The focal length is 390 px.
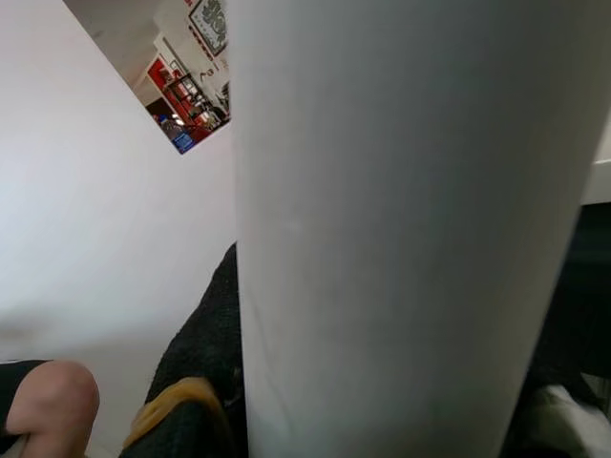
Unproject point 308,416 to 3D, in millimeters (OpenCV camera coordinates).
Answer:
(0, 29, 59)

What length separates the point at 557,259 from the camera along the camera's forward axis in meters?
0.06

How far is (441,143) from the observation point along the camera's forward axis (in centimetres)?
4.7

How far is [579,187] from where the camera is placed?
55mm

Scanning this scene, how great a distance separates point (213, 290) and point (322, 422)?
1.18 inches

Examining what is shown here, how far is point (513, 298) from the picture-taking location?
5.7 centimetres

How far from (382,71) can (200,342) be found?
0.05 m

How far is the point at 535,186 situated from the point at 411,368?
0.03 metres

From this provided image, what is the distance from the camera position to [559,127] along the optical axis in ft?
0.16

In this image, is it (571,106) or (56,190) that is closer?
(571,106)

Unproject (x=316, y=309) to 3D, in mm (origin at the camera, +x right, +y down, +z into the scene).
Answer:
(1, 12, 56)

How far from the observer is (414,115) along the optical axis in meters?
0.05

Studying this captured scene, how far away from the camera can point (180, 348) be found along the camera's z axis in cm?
6.2

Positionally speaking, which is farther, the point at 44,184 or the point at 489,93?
the point at 44,184

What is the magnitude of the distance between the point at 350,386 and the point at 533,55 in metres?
0.05

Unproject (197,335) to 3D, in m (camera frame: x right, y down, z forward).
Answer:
(-0.018, 0.018, 0.063)

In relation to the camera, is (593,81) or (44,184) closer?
(593,81)

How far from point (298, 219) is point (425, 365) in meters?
0.03

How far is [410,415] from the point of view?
0.06 meters

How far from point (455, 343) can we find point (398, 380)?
0.033 feet

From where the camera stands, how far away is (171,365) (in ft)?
0.20
